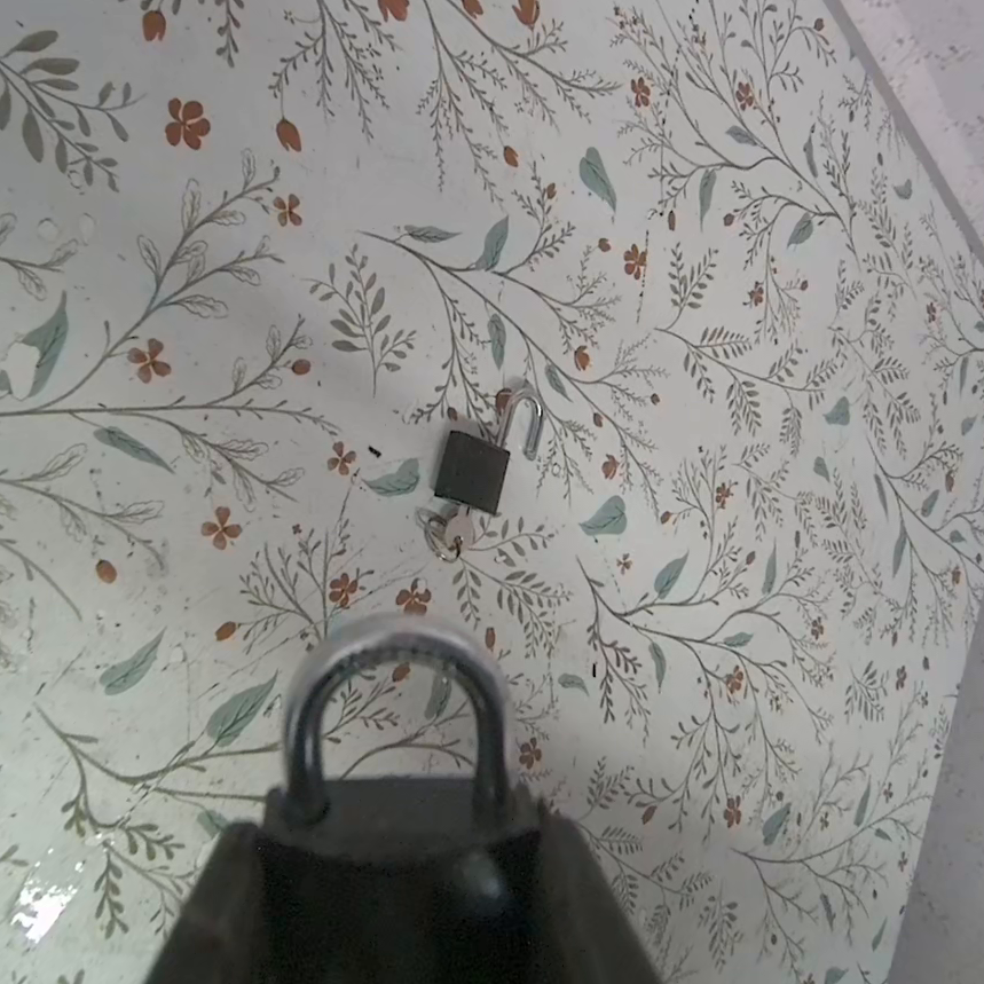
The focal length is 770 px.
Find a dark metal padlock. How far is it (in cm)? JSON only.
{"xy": [396, 857], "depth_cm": 8.3}
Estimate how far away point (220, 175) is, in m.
0.280
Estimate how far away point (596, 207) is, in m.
0.384
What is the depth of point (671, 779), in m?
0.432
